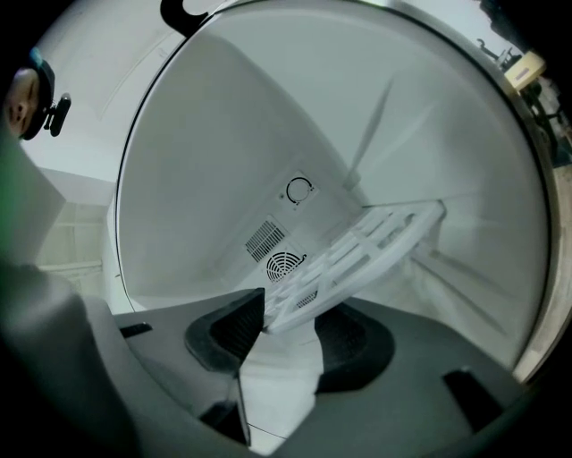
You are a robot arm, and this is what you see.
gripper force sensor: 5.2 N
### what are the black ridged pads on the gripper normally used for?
gripping objects

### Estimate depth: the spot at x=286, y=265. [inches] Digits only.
9.8

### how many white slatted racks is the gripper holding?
it's holding one white rack.

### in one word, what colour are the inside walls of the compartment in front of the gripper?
white

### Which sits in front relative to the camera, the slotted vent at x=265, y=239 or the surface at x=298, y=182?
surface at x=298, y=182

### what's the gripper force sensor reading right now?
the gripper force sensor reads 5.2 N.

